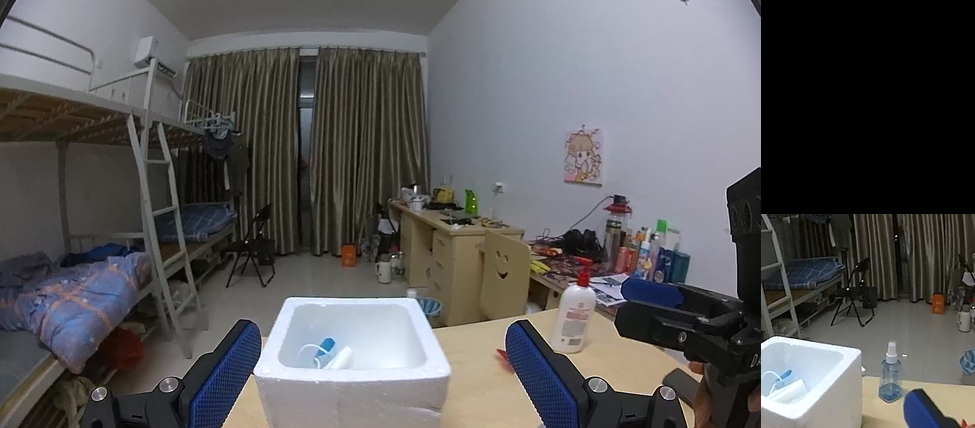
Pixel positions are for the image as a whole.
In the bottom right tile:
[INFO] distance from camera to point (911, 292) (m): 3.650
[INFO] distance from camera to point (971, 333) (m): 2.542
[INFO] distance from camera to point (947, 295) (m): 3.372
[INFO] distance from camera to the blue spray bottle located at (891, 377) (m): 0.483
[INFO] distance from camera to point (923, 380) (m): 1.838
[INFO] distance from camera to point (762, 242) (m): 3.205
